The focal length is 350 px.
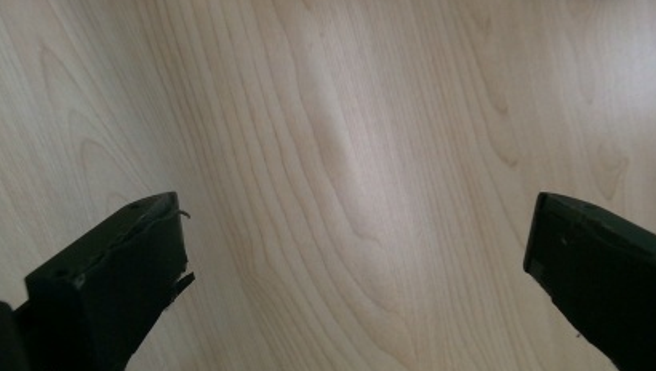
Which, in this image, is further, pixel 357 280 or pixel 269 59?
pixel 357 280

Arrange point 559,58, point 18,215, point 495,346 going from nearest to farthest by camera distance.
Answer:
point 18,215 < point 559,58 < point 495,346

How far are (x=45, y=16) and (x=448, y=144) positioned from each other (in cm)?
21.3

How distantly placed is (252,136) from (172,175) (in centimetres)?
4.6

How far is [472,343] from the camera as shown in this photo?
23.3 cm

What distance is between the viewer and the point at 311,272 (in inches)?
8.04

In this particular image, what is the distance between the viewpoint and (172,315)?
0.641 ft

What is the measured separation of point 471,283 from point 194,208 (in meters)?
0.175

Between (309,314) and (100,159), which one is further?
(309,314)

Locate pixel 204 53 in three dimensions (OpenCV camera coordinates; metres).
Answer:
(-0.062, -0.066, 0.173)

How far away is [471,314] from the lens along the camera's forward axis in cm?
22.8

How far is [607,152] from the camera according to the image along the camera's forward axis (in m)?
0.222

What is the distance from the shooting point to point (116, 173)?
177 millimetres

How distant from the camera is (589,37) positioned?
0.205 meters

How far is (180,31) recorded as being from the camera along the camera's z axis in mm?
169

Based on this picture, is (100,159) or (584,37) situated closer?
(100,159)

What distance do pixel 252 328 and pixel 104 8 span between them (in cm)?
18.4

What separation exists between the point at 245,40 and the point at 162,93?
1.95 inches

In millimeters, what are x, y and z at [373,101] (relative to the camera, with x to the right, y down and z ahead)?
(25, -46, 191)

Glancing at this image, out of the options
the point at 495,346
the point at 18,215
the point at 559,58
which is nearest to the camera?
the point at 18,215

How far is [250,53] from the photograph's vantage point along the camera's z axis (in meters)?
0.176

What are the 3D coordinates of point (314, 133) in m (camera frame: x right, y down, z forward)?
(-0.007, -0.028, 0.189)

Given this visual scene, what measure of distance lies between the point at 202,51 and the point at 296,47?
0.155ft
